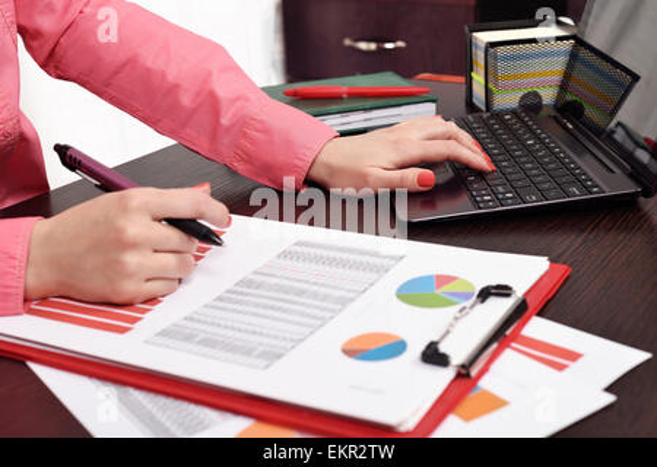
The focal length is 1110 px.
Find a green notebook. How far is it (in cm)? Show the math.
Pixel: (359, 105)
Endpoints: (263, 89), (435, 105)
Apparent size = sqrt((435 - 263)**2 + (105 - 89)**2) = 173 px
Actual size ~ 15.5 cm
Depth = focal length * actual size / apparent size = 1110 * 15.5 / 173 = 99.5 cm
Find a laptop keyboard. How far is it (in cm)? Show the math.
Pixel: (520, 164)
Endpoints: (454, 121), (600, 193)
Apparent size = sqrt((600 - 454)**2 + (193 - 121)**2) = 163 px
Actual size ~ 12.6 cm
Depth = focal length * actual size / apparent size = 1110 * 12.6 / 163 = 85.8 cm
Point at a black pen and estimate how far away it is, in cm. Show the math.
Pixel: (124, 183)
Endpoints: (54, 148), (222, 244)
Apparent size = sqrt((222 - 54)**2 + (244 - 148)**2) = 193 px
Actual size ~ 14.2 cm
Depth = focal length * actual size / apparent size = 1110 * 14.2 / 193 = 81.7 cm
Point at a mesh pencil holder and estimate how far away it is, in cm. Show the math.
Pixel: (545, 76)
Endpoints: (469, 63), (631, 89)
Apparent size = sqrt((631 - 469)**2 + (89 - 63)**2) = 164 px
Actual size ~ 15.0 cm
Depth = focal length * actual size / apparent size = 1110 * 15.0 / 164 = 101.5 cm
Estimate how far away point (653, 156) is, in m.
0.818
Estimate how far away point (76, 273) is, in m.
0.729
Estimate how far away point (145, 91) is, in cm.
94.4
